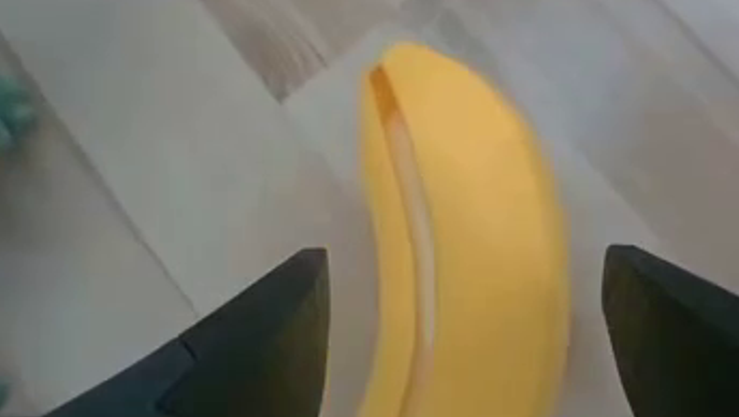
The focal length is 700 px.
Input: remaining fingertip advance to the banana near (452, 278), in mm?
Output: 8 millimetres
